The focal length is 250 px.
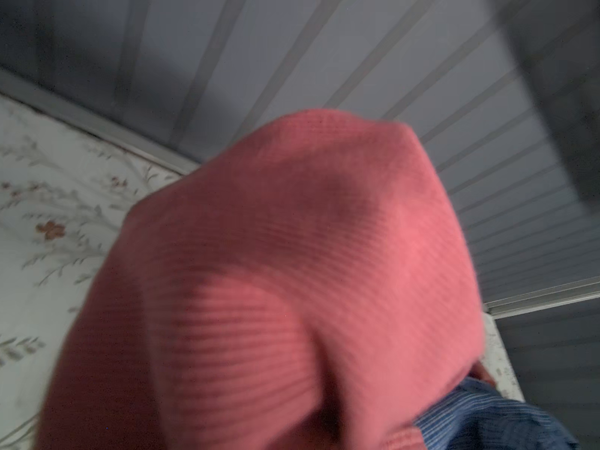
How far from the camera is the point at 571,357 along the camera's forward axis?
618 mm

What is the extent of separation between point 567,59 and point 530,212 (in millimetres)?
250

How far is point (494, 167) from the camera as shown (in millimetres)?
323

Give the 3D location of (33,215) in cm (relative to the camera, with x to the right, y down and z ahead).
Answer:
(-19.2, -0.6, 18.4)

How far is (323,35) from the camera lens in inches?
8.21

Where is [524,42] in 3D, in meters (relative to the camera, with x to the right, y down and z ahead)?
(0.190, -0.144, 0.210)

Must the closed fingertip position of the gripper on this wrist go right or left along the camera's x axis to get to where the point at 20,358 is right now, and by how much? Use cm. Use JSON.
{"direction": "left", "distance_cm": 16.9}

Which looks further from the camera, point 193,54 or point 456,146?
point 456,146

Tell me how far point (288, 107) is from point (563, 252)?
614mm

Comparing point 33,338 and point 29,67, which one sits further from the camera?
point 29,67

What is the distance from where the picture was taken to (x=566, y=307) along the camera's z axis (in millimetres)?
652

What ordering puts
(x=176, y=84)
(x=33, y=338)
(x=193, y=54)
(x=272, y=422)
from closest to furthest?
1. (x=272, y=422)
2. (x=33, y=338)
3. (x=193, y=54)
4. (x=176, y=84)

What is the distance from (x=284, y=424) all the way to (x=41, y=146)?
27.2 centimetres

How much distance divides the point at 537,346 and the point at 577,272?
8.94 inches

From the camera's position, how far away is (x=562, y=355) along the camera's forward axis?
2.071ft

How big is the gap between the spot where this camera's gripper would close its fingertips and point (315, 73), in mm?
229

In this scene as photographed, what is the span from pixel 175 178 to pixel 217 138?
6.4 cm

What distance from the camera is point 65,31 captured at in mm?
208

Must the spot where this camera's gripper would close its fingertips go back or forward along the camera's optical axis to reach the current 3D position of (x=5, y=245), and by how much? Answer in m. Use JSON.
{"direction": "forward", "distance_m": 0.075}

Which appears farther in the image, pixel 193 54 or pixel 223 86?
pixel 223 86

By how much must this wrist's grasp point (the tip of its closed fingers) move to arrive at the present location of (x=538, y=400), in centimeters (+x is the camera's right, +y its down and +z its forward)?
(61.4, 37.1, 54.6)

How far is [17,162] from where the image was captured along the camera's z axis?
0.624ft

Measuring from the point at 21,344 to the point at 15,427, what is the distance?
0.136 feet

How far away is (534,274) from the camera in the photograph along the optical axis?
0.587 meters

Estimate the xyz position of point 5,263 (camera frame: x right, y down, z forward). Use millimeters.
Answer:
(-191, 23, 166)

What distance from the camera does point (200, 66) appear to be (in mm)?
230

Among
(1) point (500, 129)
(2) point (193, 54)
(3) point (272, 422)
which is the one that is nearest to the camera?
(3) point (272, 422)
